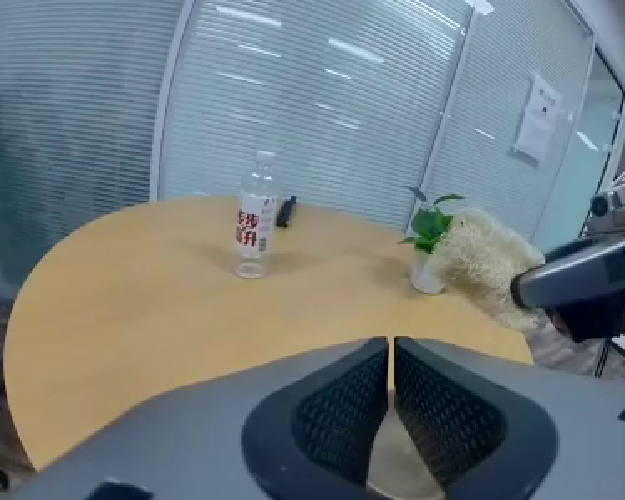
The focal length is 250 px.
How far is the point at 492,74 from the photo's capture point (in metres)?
0.779

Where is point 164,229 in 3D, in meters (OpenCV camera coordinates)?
(-0.341, -0.038, 0.576)

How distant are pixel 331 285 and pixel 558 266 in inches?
16.32

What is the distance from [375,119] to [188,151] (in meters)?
0.710

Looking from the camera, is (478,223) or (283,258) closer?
(478,223)

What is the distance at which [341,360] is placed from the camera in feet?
0.303

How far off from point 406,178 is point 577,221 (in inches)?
62.68

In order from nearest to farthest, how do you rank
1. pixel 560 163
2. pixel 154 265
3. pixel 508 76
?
pixel 154 265
pixel 508 76
pixel 560 163

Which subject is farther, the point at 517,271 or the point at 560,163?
the point at 560,163

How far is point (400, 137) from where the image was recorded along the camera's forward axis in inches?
35.79

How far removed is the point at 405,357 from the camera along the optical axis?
0.101 meters

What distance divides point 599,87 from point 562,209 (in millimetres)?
960

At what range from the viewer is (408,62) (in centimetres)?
77.3

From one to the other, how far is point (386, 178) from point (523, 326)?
0.933 m

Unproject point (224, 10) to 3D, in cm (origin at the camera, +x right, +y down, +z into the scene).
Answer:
(-36.5, -79.3, 66.7)

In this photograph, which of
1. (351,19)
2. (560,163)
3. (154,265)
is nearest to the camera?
(154,265)

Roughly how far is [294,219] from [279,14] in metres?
0.729

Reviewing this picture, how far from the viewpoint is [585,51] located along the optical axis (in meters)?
0.643

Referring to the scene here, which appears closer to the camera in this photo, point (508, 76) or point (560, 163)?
point (508, 76)

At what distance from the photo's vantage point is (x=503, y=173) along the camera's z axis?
1.003 meters

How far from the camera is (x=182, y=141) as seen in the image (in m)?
0.862

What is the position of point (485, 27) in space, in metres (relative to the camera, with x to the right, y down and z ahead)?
(0.706, -0.994, 0.675)

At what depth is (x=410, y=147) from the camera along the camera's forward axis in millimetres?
929
